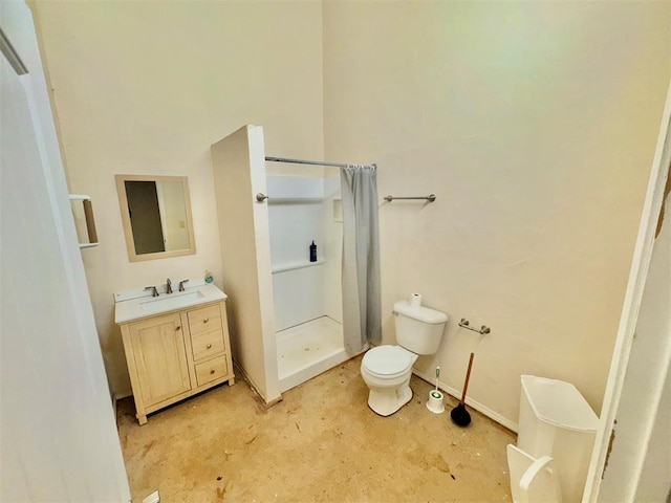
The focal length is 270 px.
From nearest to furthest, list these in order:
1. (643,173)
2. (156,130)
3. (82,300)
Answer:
(82,300) → (643,173) → (156,130)

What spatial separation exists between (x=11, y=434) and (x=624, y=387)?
101 cm

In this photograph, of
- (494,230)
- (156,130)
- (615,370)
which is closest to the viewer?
(615,370)

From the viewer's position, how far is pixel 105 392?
1.12 metres

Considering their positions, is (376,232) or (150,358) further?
(376,232)

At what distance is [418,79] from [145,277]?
252cm

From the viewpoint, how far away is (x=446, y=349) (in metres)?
2.06

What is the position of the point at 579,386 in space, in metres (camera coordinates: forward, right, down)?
(1.47, 1.33, 0.73)

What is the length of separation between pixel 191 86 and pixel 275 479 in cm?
272

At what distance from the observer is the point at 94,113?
179 cm

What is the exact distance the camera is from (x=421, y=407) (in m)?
1.97

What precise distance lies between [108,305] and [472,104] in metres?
2.84

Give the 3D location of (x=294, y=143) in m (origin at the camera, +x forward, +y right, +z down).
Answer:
(2.67, -0.41, -1.07)

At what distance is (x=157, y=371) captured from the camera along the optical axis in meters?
1.85

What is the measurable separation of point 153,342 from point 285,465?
3.77ft

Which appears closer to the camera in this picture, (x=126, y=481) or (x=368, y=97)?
(x=126, y=481)

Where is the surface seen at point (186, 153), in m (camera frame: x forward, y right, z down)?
(2.13, -1.18, -0.77)

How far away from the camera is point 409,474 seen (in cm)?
150

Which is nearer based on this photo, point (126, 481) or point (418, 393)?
point (126, 481)

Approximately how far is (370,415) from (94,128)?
8.89ft

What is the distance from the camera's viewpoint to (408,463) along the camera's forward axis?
5.11 ft

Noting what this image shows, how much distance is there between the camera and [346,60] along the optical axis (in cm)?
244

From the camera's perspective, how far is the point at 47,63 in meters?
1.62
